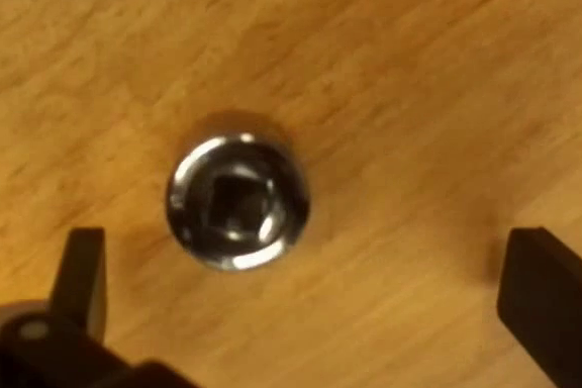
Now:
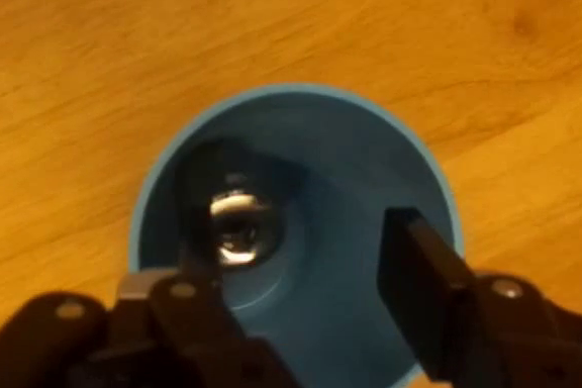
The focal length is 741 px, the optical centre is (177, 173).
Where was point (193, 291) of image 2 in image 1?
on the gripper
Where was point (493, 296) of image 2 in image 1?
on the gripper
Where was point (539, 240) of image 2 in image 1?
out of view
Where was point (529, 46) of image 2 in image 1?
out of view
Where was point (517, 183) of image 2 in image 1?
out of view
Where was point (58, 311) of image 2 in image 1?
on the gripper
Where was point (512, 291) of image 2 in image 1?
on the gripper
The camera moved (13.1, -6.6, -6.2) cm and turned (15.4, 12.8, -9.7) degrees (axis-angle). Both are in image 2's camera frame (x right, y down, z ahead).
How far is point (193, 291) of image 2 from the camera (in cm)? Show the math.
In image 1: it moves with the camera, so can't triangulate
Estimated depth ≈ 12.5 cm
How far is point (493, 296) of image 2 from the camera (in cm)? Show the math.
In image 1: it moves with the camera, so can't triangulate
Estimated depth ≈ 12.4 cm
